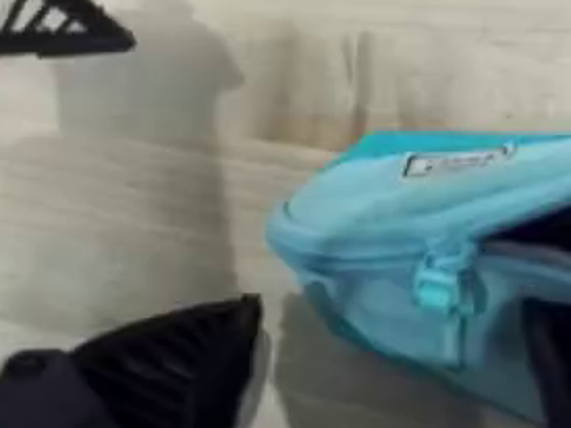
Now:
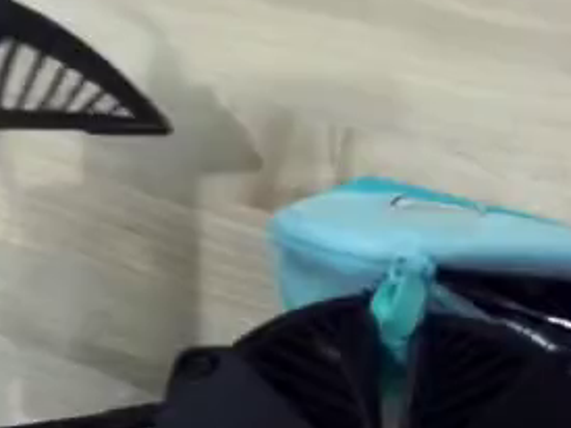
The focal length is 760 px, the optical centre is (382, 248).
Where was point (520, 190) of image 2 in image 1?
out of view
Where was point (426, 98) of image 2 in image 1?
out of view
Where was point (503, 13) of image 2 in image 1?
out of view
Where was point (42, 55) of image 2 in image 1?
out of view
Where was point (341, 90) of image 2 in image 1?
out of view
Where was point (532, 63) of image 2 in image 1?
out of view
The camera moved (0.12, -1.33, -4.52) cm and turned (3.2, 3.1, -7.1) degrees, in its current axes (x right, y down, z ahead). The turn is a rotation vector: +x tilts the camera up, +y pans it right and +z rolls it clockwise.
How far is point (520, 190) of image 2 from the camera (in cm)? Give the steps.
Same point in image 1: out of view, so can't triangulate
Estimated depth ≈ 31.9 cm
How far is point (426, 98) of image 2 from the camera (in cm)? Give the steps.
Same point in image 1: out of view, so can't triangulate
Estimated depth ≈ 33.0 cm
